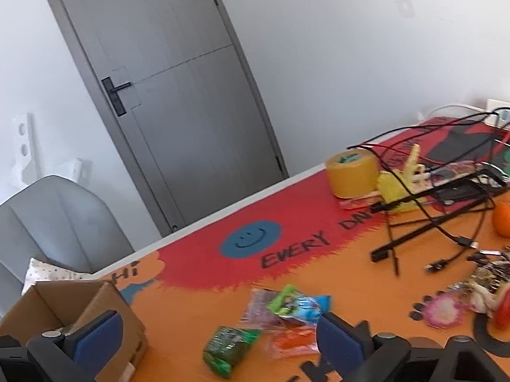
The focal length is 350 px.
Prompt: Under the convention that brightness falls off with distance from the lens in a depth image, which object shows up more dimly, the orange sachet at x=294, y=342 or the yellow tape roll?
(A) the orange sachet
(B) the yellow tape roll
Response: B

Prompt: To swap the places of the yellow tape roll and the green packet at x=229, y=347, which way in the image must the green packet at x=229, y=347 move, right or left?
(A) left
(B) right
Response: B

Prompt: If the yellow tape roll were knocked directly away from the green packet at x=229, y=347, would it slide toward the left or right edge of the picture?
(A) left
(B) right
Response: B

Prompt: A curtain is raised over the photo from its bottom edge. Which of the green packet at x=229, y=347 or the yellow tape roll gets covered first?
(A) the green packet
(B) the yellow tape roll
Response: A

